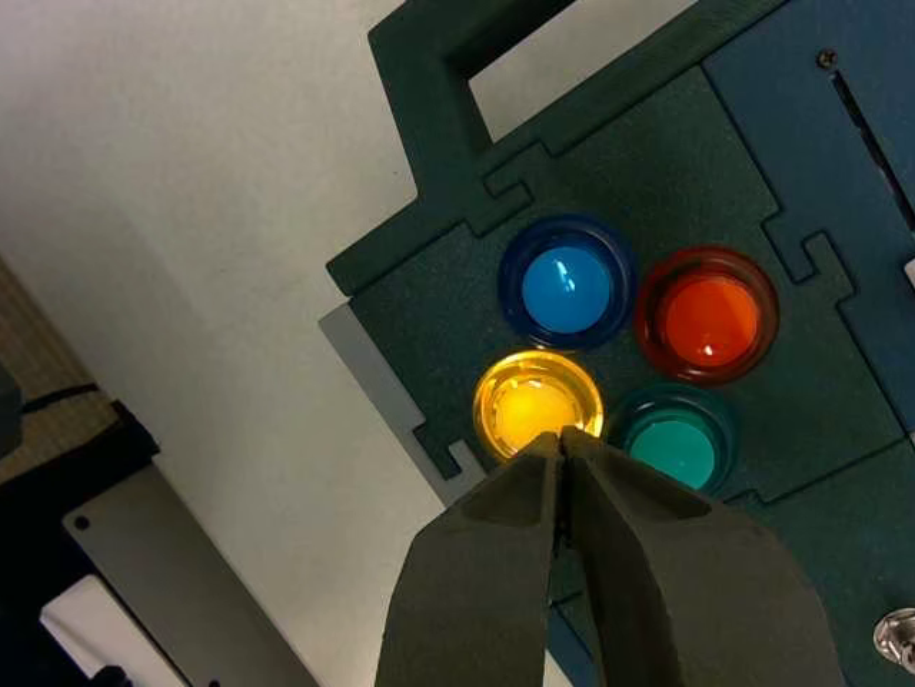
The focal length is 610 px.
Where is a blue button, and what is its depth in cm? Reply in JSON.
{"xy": [565, 282], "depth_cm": 13.8}
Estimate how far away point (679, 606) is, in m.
0.070
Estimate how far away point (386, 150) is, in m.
0.231
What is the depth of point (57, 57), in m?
0.239
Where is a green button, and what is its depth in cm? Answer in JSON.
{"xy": [676, 442], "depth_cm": 14.4}
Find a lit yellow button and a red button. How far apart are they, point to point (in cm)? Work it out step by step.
Lit yellow button: pixel (535, 401), depth ≈ 14.8 cm
Red button: pixel (706, 315), depth ≈ 13.6 cm
Offset in the image plane ≈ 4.3 cm
Depth offset = 14.8 − 13.6 = 1.2 cm
Straight-line distance = √(offset in the image plane² + depth offset²) = √(4.3² + 1.2²) = 4.5 cm
